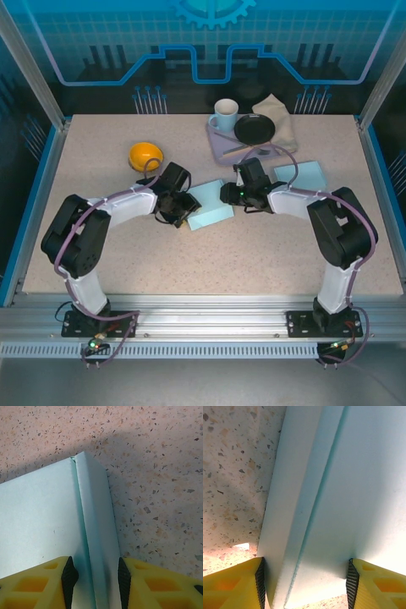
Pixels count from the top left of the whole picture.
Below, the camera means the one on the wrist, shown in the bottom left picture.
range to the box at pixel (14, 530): 4.5 in
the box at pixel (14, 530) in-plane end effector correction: 2.0 in to the left, then 0.1 in up
